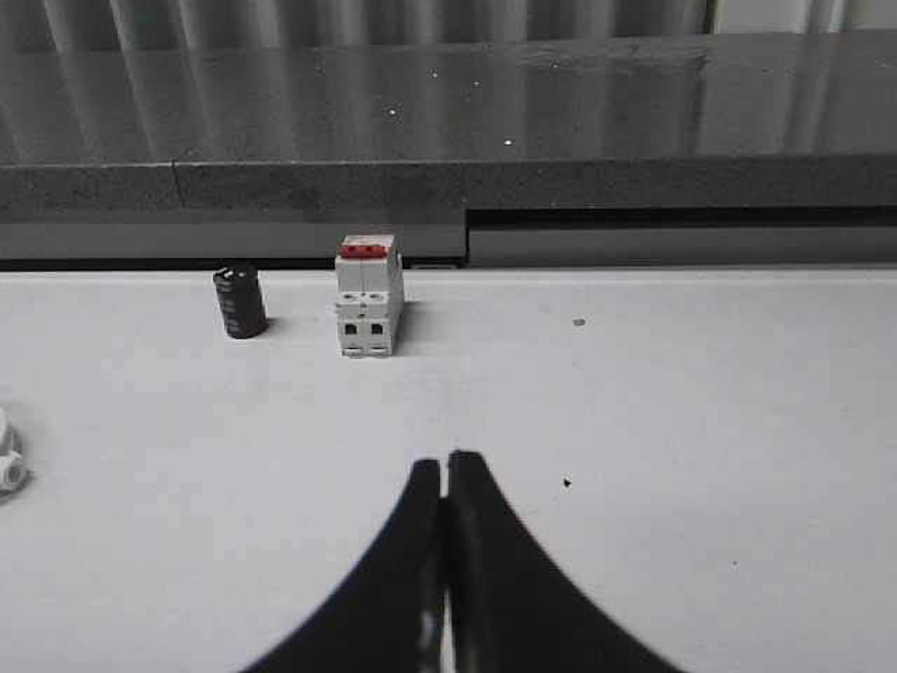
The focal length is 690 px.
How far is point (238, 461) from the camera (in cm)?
38.3
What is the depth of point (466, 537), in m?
0.09
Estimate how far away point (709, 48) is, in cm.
90.9
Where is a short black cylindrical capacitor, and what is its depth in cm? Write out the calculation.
Position in the image: (238, 290)
Opposite edges: (232, 265), (250, 336)
Size in pixels = sqrt((250 - 232)**2 + (336 - 265)**2) = 73 px
Actual size ~ 5.2 cm
Distance = focal length * actual size / size in pixels = 690 * 5.2 / 73 = 49.2 cm
